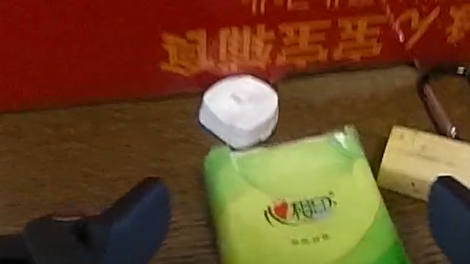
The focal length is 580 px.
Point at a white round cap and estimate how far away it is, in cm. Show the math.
Position in the image: (237, 110)
Edges: (198, 112), (278, 112)
Size in pixels = 278 - 198 = 80 px
Actual size: about 3.0 cm
Depth = focal length * actual size / size in pixels = 580 * 3.0 / 80 = 21.8 cm
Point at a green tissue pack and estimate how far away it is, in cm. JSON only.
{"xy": [309, 237], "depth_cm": 15.2}
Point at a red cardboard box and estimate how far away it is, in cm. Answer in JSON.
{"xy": [303, 21], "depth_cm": 21.1}
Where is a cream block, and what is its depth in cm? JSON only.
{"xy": [425, 157], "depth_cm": 19.0}
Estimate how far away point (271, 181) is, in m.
0.167
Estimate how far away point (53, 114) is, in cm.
21.2
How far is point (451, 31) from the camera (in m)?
0.233
